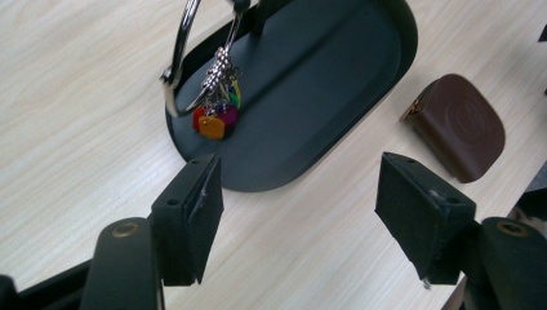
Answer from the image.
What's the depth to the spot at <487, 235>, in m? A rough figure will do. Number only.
0.06

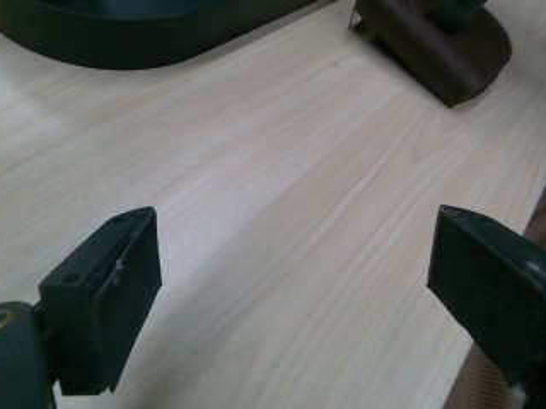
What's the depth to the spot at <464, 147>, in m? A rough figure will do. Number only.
0.24

